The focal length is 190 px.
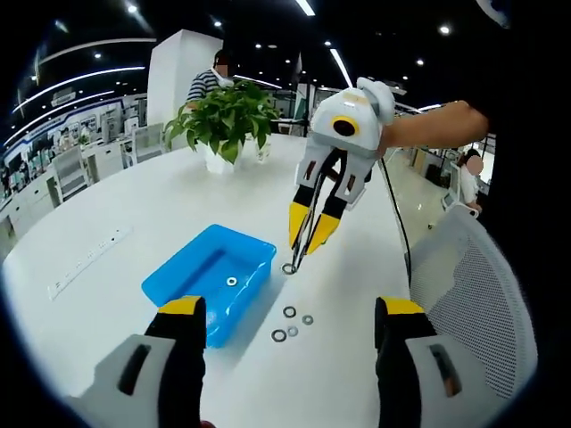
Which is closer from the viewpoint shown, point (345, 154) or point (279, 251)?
point (345, 154)

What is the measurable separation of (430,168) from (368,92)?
5371 mm

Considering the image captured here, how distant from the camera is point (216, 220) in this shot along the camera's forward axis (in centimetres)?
39.8

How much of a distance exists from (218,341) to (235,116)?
553 millimetres

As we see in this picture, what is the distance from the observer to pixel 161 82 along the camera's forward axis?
6.609ft

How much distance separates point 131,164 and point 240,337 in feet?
8.50

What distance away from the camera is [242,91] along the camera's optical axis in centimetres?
52.5

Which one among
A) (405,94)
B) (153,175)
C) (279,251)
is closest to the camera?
(279,251)

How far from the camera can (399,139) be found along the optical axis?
0.776ft

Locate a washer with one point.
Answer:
(287, 268)

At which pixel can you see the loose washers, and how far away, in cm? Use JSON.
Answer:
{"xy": [290, 310], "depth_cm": 23.4}

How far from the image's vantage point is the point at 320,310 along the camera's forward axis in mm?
236

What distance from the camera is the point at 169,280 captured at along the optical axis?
0.21m

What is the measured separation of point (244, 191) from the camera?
536 mm

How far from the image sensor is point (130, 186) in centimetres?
50.6

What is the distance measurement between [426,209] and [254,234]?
3066mm

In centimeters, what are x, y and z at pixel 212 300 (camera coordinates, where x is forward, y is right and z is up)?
(22.7, -10.6, -12.0)

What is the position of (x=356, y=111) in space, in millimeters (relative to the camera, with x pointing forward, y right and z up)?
(147, 62, 94)

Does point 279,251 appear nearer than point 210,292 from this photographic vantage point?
No
